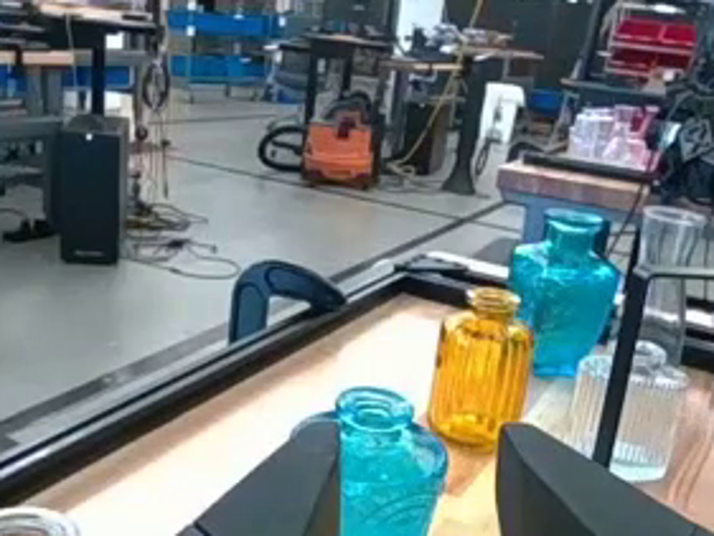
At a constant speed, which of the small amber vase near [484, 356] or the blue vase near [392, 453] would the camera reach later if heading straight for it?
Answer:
the small amber vase
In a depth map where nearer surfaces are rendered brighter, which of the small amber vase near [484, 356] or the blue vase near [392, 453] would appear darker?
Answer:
the small amber vase
